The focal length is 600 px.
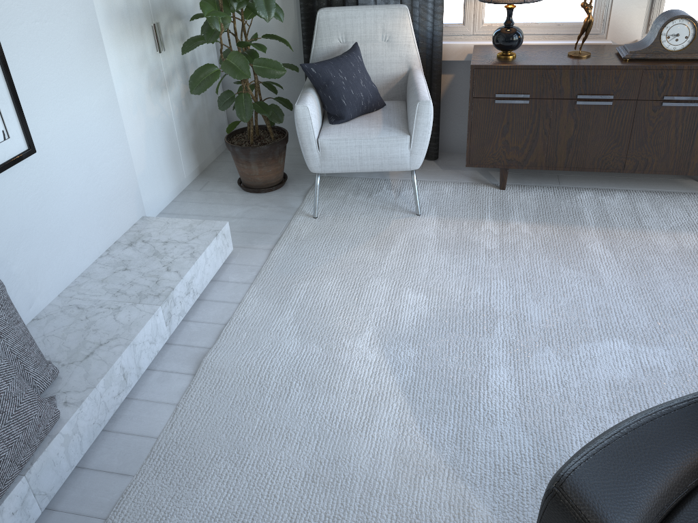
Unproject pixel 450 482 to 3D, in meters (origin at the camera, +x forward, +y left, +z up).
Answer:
(1.51, -0.25, -0.61)

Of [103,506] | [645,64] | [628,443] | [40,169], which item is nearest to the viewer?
[628,443]

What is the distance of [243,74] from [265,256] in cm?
75

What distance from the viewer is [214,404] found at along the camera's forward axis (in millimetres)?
1779

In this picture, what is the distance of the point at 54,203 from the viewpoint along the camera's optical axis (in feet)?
6.58

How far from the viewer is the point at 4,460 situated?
1349 mm

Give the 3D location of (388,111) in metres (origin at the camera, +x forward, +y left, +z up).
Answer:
(2.80, -0.18, 0.58)

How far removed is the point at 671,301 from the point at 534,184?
1012 mm

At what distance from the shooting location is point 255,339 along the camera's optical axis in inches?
79.7

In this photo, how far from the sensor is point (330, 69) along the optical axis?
2654 mm

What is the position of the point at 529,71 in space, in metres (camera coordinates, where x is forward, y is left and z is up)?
(2.58, -0.77, 0.71)

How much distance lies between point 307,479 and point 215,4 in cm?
190

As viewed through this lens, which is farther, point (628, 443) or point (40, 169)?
point (40, 169)

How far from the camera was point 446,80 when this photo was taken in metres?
3.17

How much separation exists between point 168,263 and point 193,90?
0.84 metres

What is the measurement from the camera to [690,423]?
3.62ft

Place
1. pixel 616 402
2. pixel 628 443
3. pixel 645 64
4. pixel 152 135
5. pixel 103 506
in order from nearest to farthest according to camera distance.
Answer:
pixel 628 443 < pixel 103 506 < pixel 616 402 < pixel 645 64 < pixel 152 135

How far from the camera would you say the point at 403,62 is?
290cm

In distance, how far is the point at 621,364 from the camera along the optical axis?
1834 millimetres

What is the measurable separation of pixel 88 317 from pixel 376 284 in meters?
1.00

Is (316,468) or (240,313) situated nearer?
(316,468)

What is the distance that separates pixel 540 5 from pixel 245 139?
5.17 feet
